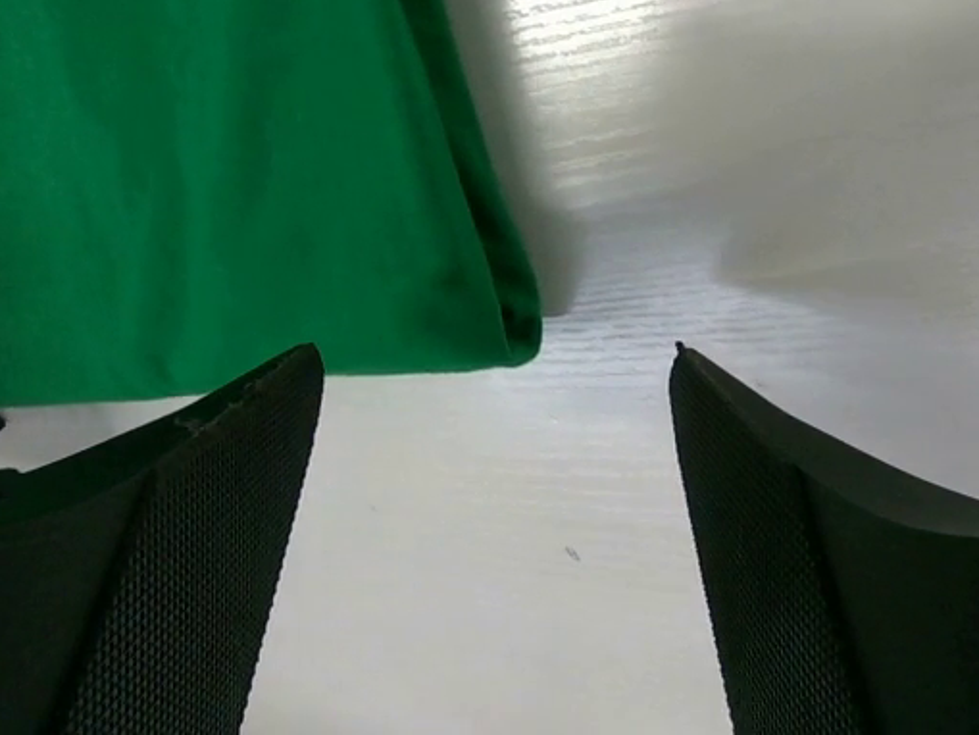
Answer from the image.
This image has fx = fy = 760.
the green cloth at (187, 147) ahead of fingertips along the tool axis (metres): 0.074
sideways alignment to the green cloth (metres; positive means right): -0.085
